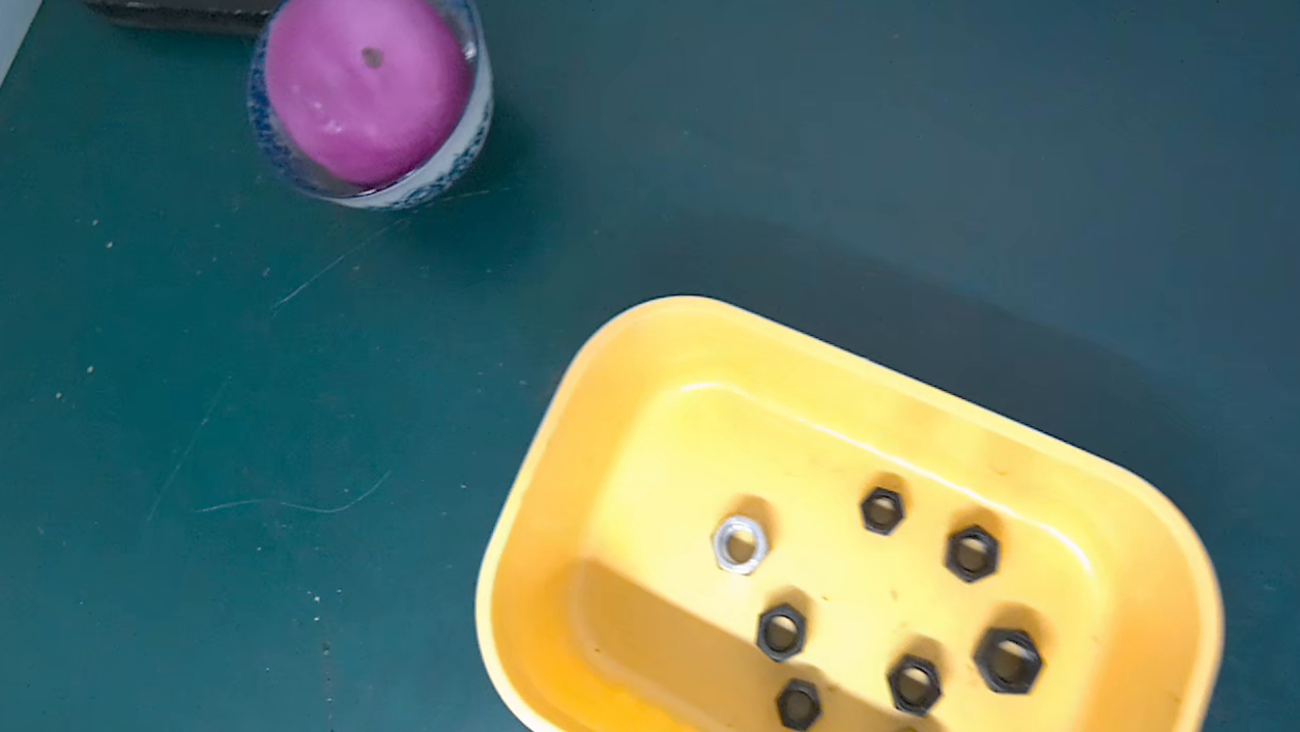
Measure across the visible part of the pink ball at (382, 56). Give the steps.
Actual size: about 8.0 cm
Edges: (292, 140), (434, 8)
Size in the image = sqrt((434 - 292)^2 + (140 - 8)^2) = 194 px
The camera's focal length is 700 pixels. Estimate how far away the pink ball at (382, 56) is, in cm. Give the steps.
Depth = focal length * actual size / size in the image = 700 * 8.0 / 194 = 28.9 cm
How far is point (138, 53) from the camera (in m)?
0.421
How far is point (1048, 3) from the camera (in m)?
0.348
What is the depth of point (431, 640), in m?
0.336
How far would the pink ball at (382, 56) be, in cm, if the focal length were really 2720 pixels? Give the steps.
Depth = focal length * actual size / size in the image = 2720 * 8.0 / 194 = 112.2 cm
